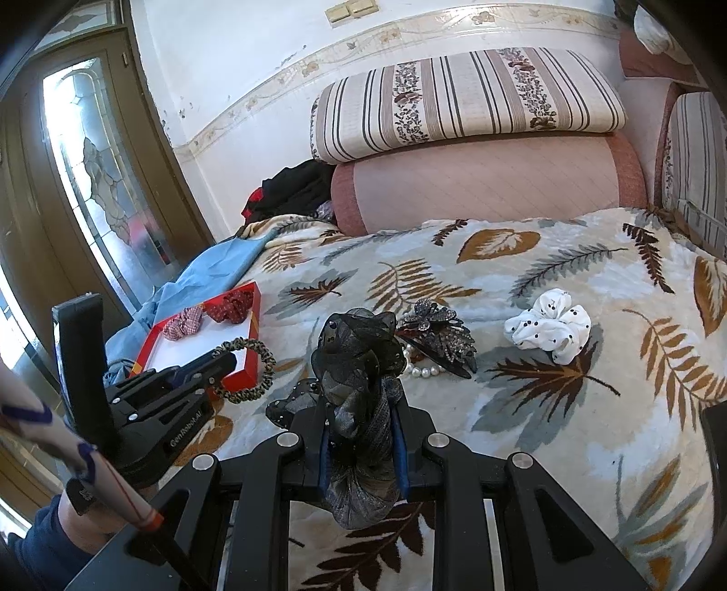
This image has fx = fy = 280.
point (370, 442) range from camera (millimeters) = 95
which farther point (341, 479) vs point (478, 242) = point (478, 242)
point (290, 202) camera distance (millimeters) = 813
